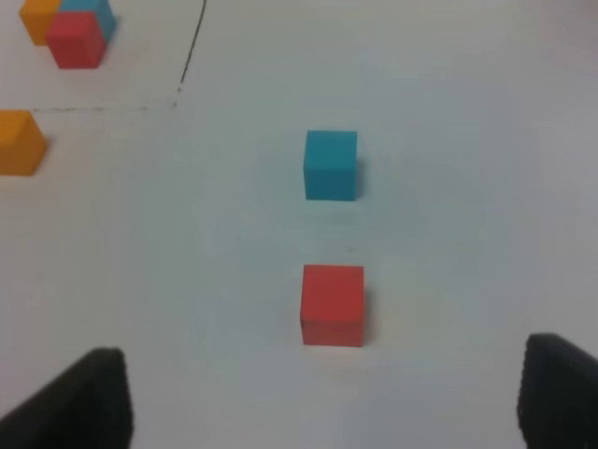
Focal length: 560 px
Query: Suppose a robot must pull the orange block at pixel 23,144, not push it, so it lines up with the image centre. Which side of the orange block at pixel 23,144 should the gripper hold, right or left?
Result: Right.
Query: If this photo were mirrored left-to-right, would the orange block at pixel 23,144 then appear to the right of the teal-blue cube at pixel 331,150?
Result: Yes.
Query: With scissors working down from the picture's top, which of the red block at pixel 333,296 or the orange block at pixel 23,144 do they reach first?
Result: The orange block.
